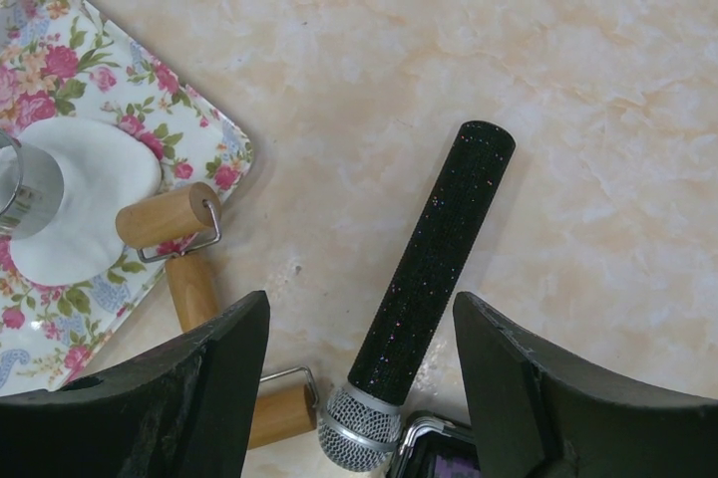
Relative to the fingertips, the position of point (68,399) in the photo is lower.
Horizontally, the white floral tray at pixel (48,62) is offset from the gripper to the left.
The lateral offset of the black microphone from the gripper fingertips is 0.004m left.
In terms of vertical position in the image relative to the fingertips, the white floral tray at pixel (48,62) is further up.
